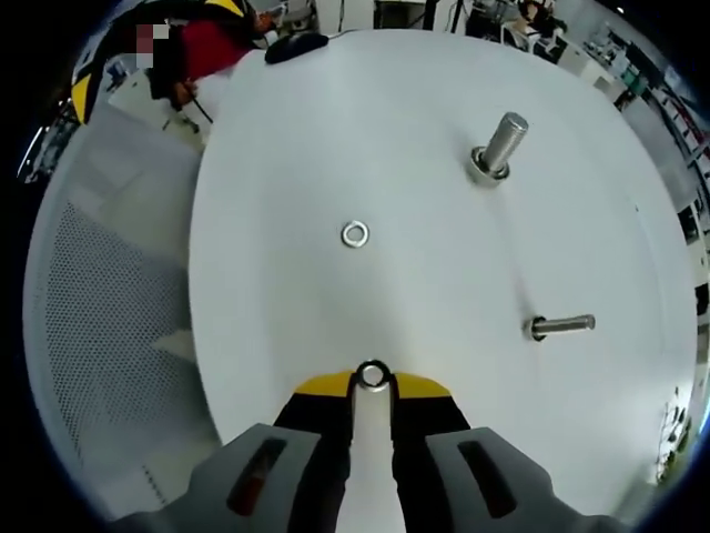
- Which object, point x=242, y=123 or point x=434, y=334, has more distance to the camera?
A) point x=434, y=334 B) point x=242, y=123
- B) point x=242, y=123
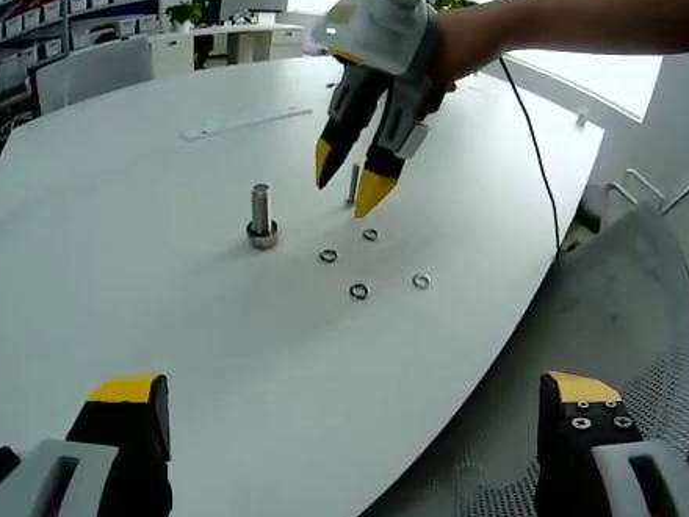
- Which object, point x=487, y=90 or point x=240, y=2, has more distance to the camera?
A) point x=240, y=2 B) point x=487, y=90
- A) point x=240, y=2
